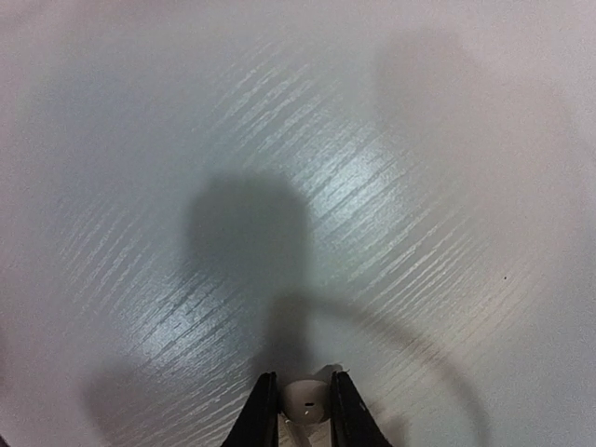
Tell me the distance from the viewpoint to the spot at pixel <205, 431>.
9.9 cm
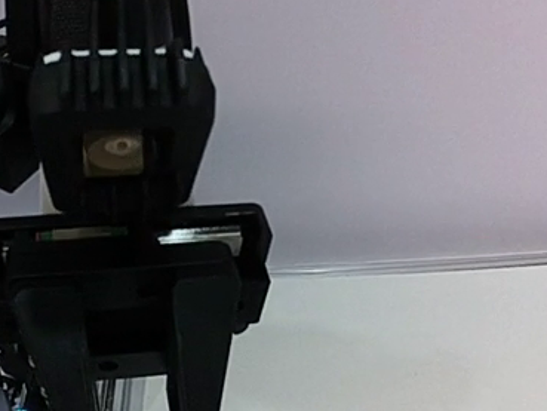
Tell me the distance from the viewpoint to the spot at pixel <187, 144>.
10.8 cm
